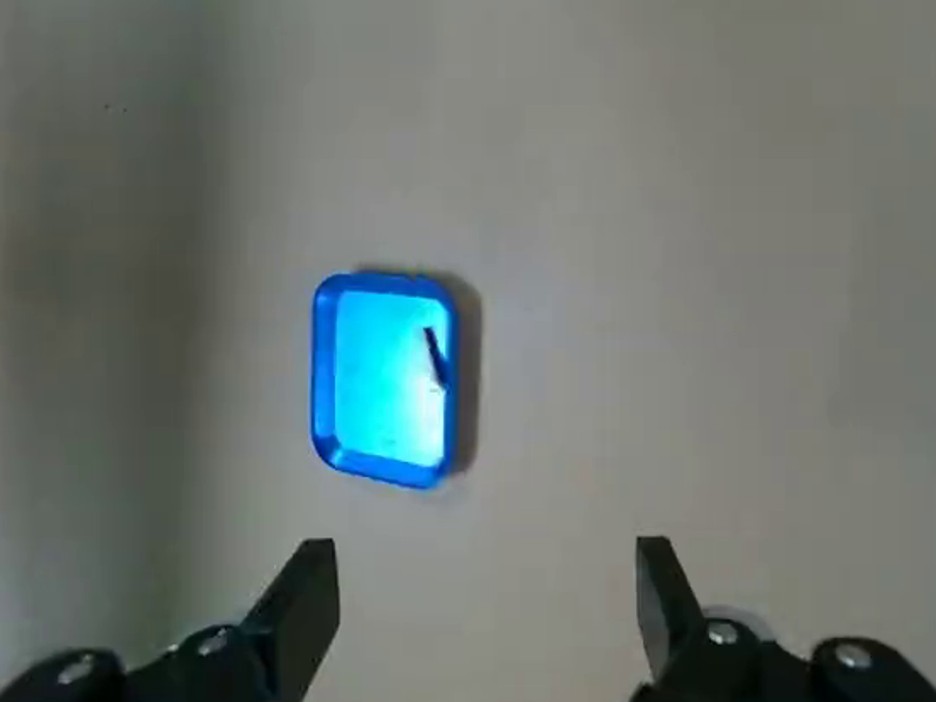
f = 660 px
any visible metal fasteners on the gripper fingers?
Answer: Yes, silvery ones on both.
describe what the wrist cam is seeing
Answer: A shallow blue tray with rounded corners sits on a plain greyish surface, with a small dark elongated object inside it near the right edge. Two black gripper fingers come in from the bottom left and bottom right. Nothing else is lying on the surface near the tray.
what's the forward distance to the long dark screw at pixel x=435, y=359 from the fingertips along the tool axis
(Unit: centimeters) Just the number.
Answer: 17.9
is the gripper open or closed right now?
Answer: It's open, with the two fingers well apart.
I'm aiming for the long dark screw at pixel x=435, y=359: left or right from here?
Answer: left
